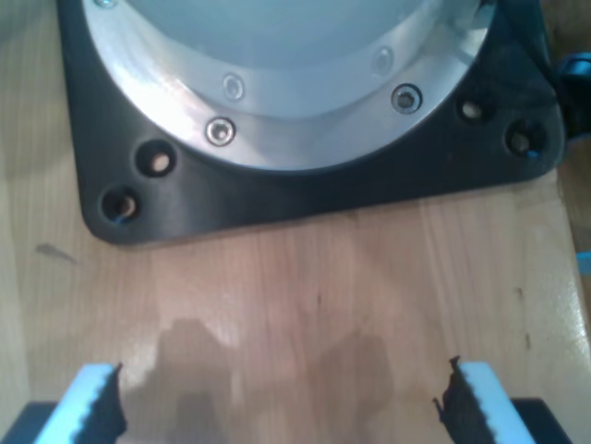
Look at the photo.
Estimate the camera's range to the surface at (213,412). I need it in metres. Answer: 0.171
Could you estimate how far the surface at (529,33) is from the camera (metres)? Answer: 0.163
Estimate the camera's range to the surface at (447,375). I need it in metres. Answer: 0.168
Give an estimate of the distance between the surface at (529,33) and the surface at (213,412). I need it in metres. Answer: 0.144
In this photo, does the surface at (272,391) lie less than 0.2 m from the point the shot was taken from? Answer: yes
